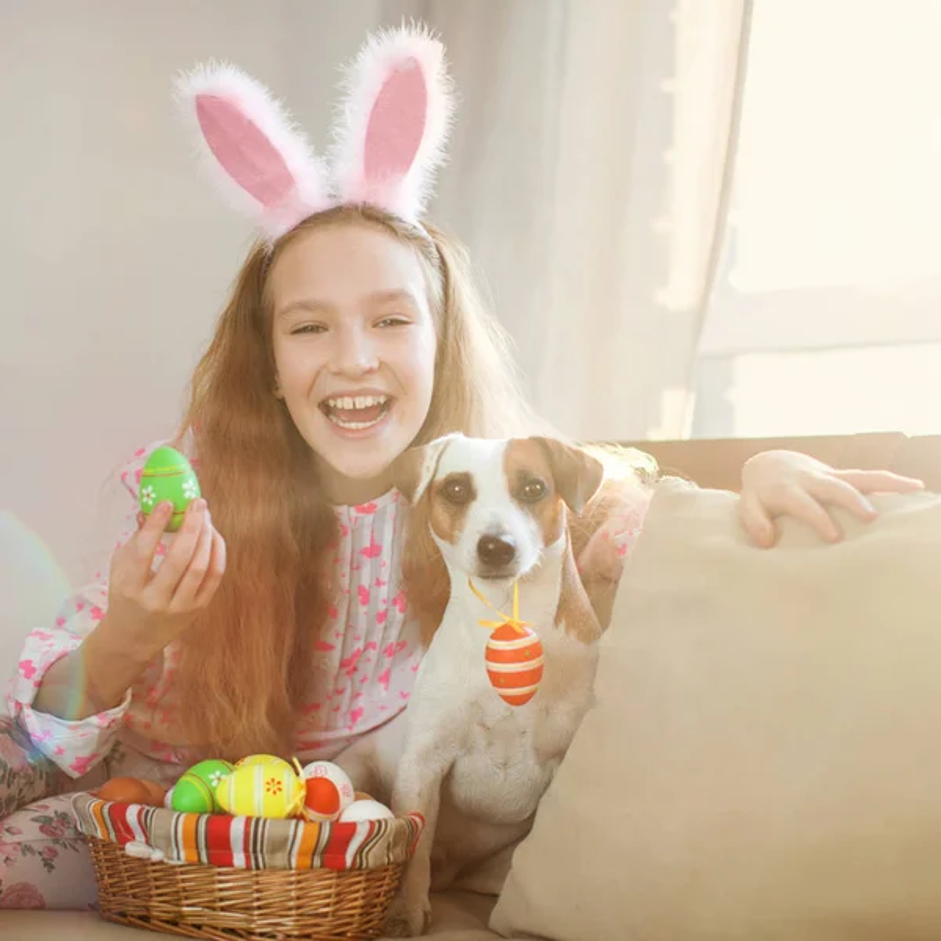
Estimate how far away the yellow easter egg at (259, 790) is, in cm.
90.8
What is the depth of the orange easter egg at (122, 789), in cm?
97.7
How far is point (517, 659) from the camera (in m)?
0.958
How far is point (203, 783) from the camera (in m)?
0.929
